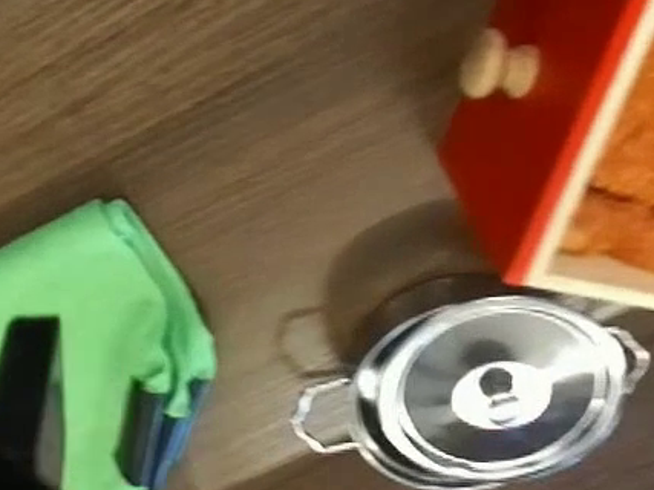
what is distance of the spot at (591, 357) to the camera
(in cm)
47.8 cm.
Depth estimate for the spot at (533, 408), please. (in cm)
48.9 cm.
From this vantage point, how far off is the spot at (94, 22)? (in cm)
40.0 cm.
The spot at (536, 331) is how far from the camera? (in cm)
46.6 cm.
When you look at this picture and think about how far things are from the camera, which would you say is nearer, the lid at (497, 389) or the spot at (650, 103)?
The spot at (650, 103).
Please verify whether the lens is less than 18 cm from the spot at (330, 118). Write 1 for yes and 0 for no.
0
